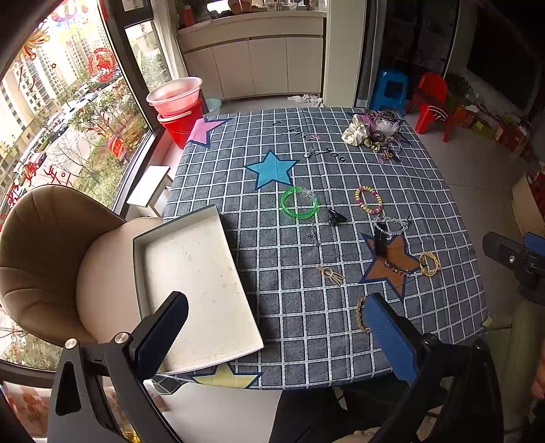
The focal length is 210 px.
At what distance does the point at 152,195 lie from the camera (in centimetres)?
98.6

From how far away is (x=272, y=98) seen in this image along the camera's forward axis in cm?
164.5

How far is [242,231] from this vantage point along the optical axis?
1.385 feet

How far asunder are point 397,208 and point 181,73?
1814mm

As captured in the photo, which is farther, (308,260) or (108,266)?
(108,266)

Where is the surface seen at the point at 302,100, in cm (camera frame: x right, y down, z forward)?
(24.4, -118.0, 159.0)

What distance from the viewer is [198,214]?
42.1 centimetres

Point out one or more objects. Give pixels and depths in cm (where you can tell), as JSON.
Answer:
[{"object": "checked tablecloth", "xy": [306, 316], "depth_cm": 33.8}, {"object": "white tray", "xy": [198, 289], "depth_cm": 36.6}, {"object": "pink-yellow bead bracelet", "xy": [368, 200]}, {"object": "tan chair", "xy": [51, 255]}, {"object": "green bangle", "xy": [298, 204]}]

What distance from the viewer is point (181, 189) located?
48.5 cm

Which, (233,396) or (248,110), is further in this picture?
(248,110)

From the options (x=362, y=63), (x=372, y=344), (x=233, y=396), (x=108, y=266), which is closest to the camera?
(x=372, y=344)

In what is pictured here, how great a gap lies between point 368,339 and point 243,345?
220mm

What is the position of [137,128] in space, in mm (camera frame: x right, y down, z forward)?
(-983, -743, 1125)

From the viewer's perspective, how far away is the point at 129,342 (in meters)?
0.063

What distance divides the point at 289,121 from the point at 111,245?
0.732m

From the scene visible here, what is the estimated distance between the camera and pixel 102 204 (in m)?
0.542

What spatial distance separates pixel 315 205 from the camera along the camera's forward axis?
436mm

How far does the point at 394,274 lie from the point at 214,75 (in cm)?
190.5
